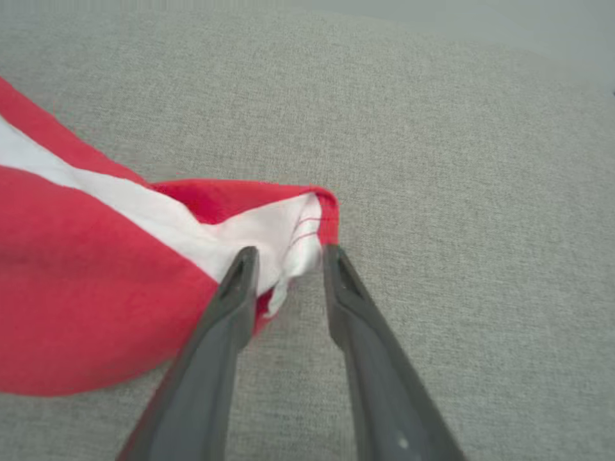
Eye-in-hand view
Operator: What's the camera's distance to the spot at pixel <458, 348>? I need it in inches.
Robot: 6 inches.
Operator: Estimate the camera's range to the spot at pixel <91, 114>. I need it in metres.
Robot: 0.17 metres.
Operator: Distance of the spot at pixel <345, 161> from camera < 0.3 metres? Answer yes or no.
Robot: Yes.
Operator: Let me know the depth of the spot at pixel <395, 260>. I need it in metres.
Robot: 0.16 metres.
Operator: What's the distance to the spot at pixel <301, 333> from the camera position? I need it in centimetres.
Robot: 14 centimetres.
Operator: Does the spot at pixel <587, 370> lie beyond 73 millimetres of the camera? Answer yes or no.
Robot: Yes.
